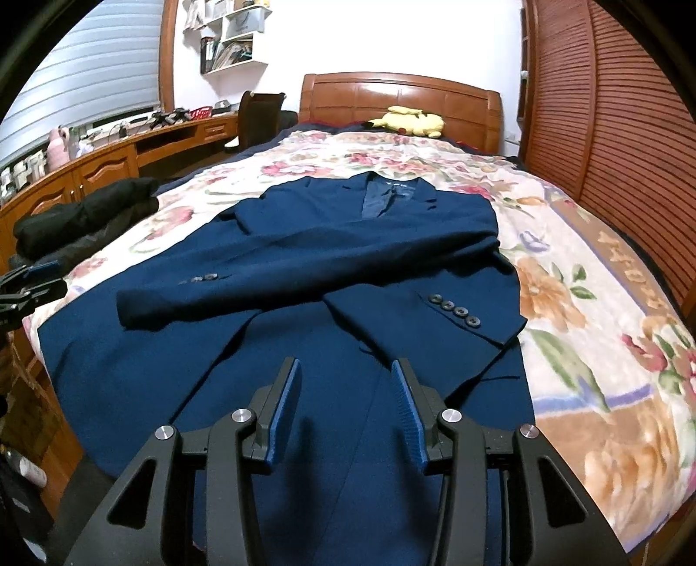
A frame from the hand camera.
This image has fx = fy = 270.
Measured in 3D, the distance from the point at column 412, row 87 to the point at column 504, row 371 is 1.8 m.
Measured in 3D, the distance from the point at column 527, row 331 to the point at column 506, row 125 is 1.8 m.
Measured in 3D, the distance from the point at column 285, row 350 to the point at column 299, row 114 is 1.9 m.
The point at column 380, row 129 sits 1.3 m from the camera.
